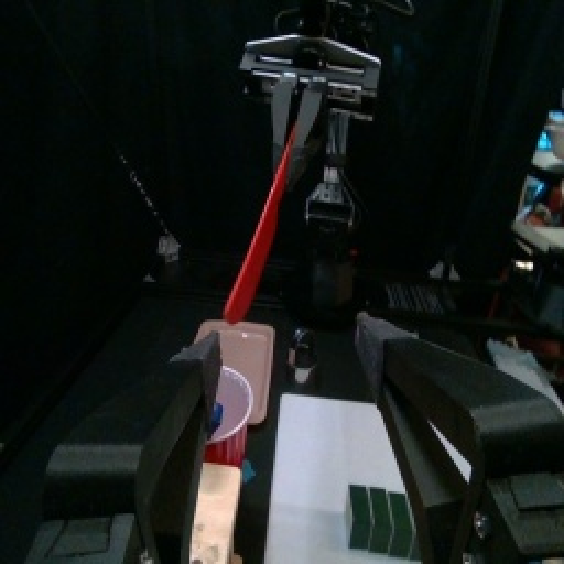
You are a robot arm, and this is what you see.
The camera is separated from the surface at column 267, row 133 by 0.87 m.
